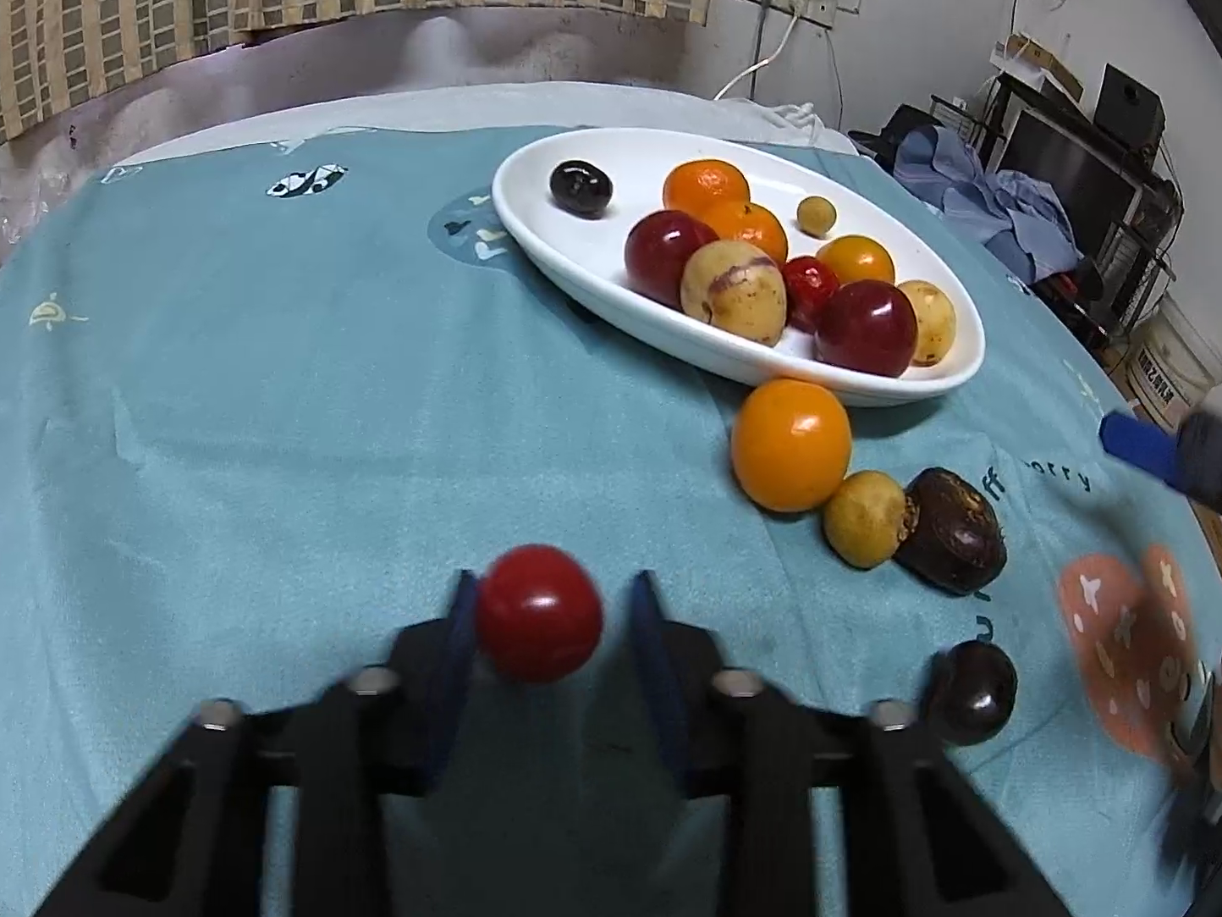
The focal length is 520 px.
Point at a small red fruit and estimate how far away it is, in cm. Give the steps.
Pixel: (538, 622)
Edge pixels: (475, 613), (602, 613)
Size in the image = 602 - 475 = 127 px
Real size ≈ 2.7 cm
Distance from the camera = focal length · real size / size in the image = 520 · 2.7 / 127 = 11.1 cm
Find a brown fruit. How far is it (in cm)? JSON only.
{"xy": [949, 541], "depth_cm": 12.3}
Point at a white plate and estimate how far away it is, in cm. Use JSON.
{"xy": [553, 211], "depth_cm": 23.9}
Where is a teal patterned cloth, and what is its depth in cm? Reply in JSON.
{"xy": [256, 386], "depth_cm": 16.3}
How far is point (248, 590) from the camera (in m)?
0.117
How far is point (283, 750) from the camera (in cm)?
6.1
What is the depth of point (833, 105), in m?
0.935
